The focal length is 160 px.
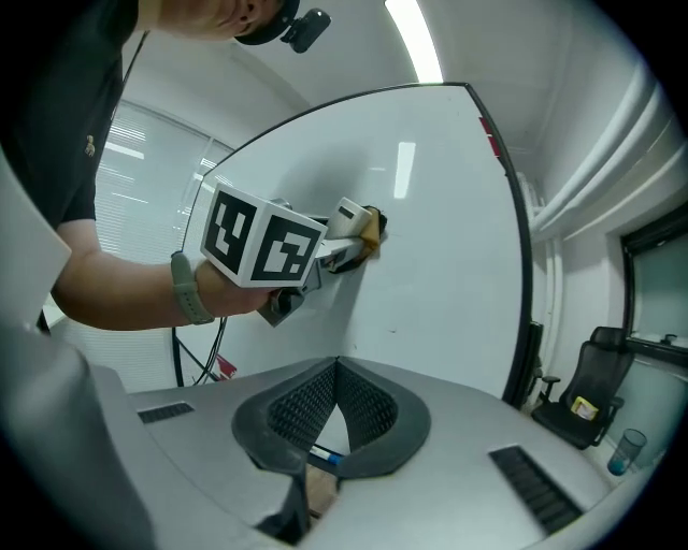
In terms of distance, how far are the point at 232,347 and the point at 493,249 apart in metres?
0.613

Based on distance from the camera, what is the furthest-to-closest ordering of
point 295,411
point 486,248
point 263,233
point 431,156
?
point 431,156 > point 486,248 > point 263,233 > point 295,411

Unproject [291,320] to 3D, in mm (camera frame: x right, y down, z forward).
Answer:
(-101, 95, 305)

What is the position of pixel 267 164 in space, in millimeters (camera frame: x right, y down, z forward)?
(-227, -320, 406)

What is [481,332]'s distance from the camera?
182mm

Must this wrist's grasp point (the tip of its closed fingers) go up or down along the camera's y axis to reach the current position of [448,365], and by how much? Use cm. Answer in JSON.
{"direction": "down", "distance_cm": 8.4}

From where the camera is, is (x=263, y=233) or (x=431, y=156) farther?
(x=431, y=156)

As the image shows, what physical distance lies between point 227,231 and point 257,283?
47 mm

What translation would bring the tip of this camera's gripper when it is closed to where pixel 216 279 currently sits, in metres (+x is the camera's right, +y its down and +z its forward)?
(-0.106, -0.046, 0.017)

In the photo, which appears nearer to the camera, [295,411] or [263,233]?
[295,411]

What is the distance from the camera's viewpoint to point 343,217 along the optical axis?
238 mm

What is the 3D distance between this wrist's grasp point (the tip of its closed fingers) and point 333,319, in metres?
0.167

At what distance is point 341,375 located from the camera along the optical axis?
0.092 meters

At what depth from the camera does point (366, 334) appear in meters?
0.247

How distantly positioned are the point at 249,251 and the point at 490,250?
292mm

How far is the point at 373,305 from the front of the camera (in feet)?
0.811

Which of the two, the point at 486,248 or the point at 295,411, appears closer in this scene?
the point at 295,411

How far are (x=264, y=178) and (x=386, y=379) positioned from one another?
517mm

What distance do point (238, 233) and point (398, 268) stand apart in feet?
0.688

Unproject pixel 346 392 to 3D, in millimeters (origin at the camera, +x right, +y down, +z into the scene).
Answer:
(2, 72, 85)

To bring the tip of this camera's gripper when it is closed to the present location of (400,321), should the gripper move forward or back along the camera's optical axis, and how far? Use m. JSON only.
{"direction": "forward", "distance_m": 0.123}

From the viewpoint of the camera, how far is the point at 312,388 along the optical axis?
2.90 inches

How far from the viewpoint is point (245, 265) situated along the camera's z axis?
107 millimetres

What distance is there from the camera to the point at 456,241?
20.9 cm

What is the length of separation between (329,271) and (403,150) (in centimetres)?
26.6

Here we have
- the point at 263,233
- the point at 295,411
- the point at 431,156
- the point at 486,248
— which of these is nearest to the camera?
the point at 295,411

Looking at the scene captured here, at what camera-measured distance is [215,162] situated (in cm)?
115.2
